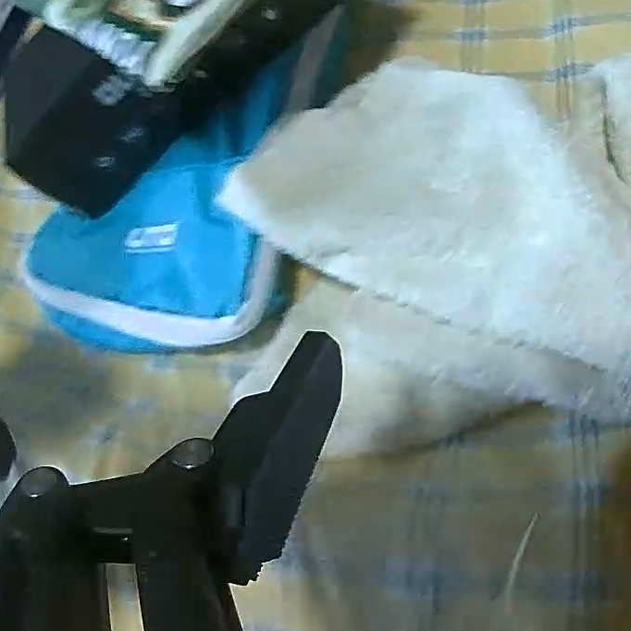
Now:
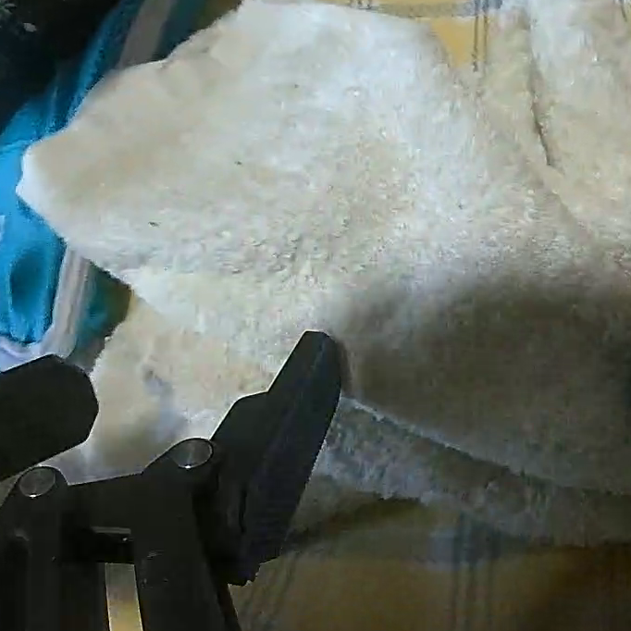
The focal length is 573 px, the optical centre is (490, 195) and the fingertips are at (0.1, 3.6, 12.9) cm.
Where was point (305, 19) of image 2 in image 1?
[438, 81]
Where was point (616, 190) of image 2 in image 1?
out of view
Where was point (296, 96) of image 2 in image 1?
[443, 138]
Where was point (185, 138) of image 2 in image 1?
[363, 166]
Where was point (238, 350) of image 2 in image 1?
[421, 303]
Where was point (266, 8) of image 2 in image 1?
[400, 71]
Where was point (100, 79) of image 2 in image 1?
[276, 119]
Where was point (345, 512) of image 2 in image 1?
[492, 414]
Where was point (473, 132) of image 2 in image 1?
[571, 163]
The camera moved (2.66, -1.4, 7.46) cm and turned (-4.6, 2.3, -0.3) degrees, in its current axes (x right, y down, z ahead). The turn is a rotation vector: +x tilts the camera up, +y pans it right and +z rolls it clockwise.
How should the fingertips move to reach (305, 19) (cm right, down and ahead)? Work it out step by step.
Match in image 1: (438, 81)
Lens distortion: too large to triangulate
Depth by eye ≈ 16.2 cm
Right of the camera ≈ -5.6 cm
Down from the camera ≈ -5.3 cm
From the fingertips = (right, down, depth) - fingertips = (-5.6, -5.3, 16.2) - (0.1, 3.6, 12.9) = (-5.7, -8.9, 3.3) cm
Between the fingers? no
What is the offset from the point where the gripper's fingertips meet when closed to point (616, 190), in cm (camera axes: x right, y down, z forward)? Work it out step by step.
Match in image 1: out of view, so can't triangulate
Depth by eye ≈ 11.9 cm
Right of the camera = (x - centre x) × depth / focal length = (616 - 490) × 11.9 / 573 = 2.6 cm
Down from the camera = (y - centre y) × depth / focal length = (190 - 195) × 11.9 / 573 = -0.1 cm
From the fingertips = (right, down, depth) - fingertips = (2.6, -0.1, 11.9) - (0.1, 3.6, 12.9) = (2.5, -3.7, -1.0) cm
Between the fingers? no
